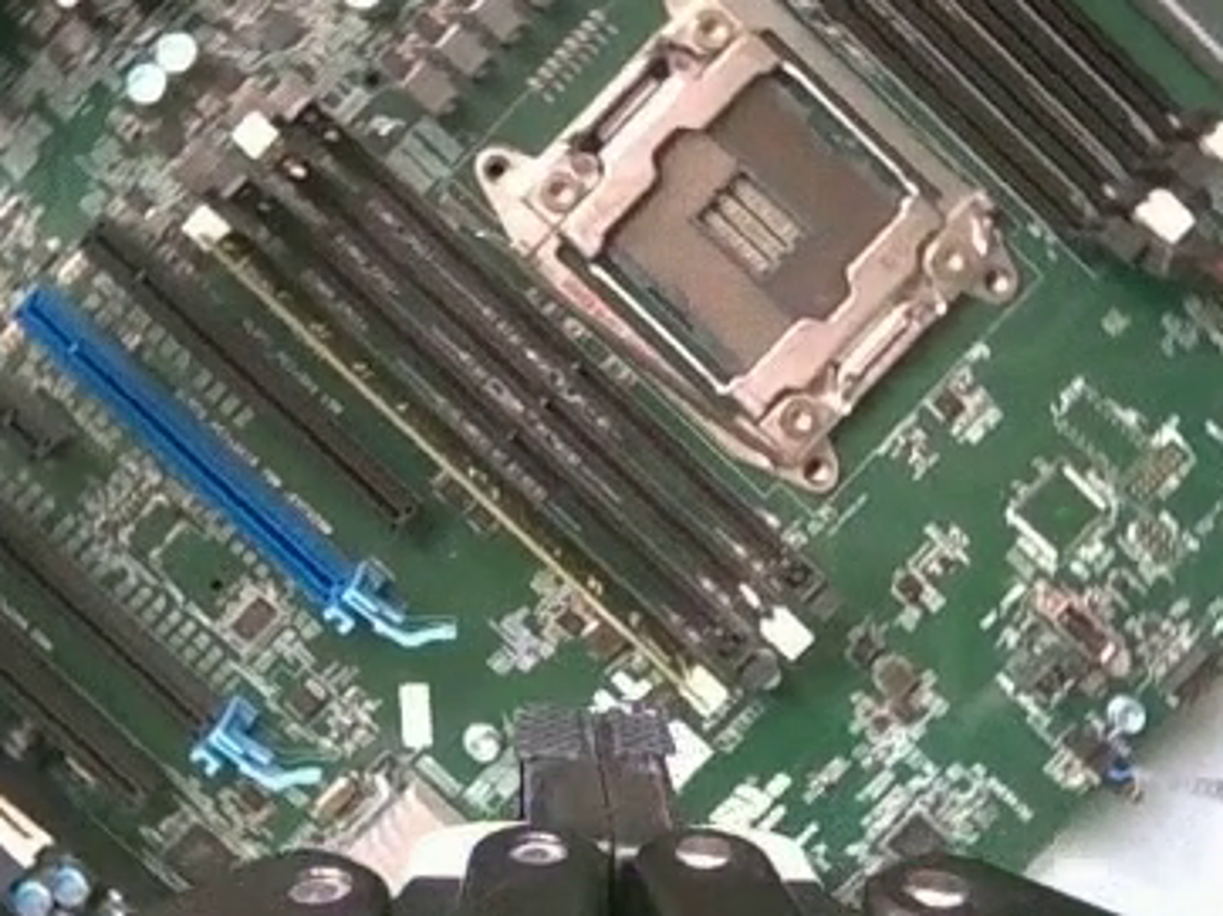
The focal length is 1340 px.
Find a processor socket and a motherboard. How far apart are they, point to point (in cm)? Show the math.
Processor socket: pixel (734, 214), depth: about 28.4 cm
Motherboard: pixel (569, 214), depth: about 28.0 cm
Gap across the image: about 3.6 cm
Depth gap = 28.4 - 28.0 = 0.4 cm
Distance = sqrt(gap across the image^2 + depth gap^2) = sqrt(3.6^2 + 0.4^2) = 3.6 cm
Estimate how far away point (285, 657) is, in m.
0.289
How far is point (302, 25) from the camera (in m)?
0.283
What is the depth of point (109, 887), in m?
0.287
